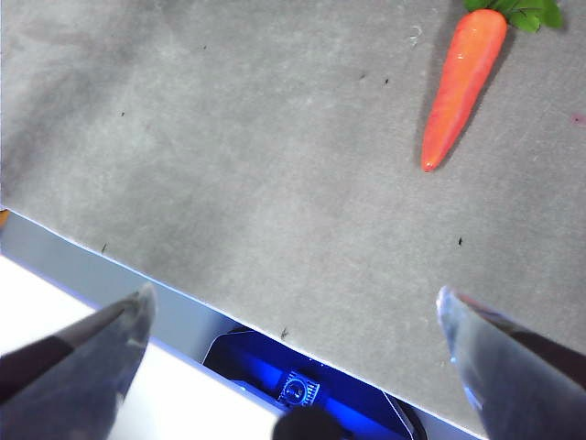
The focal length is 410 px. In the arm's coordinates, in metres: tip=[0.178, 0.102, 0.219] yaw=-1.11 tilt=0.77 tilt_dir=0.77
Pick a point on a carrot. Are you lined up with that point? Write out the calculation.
Carrot: at (462, 82)
Spot straight below the gripper: (372, 343)
Gap right in the picture ≈ 0.087 m
Gap up in the picture ≈ 0.202 m
Picture right, in the arm's axes = (cos(yaw), sin(yaw)) = (cos(-1.11), sin(-1.11)) = (0.445, -0.896)
Picture up, in the arm's axes = (-sin(yaw), cos(yaw)) = (0.896, 0.445)
Move = gap right × picture right + gap up × picture up = 0.087 × (0.445, -0.896) + 0.202 × (0.896, 0.445) = (0.220, 0.012) m
Goal = tip + move = (0.178, 0.102) + (0.220, 0.012) = (0.398, 0.114) m
Length of the move = √(0.220² + 0.012²) = 0.220 m
Lined up (within 0.02 m)? 0.220 ≥ 0.02, so no
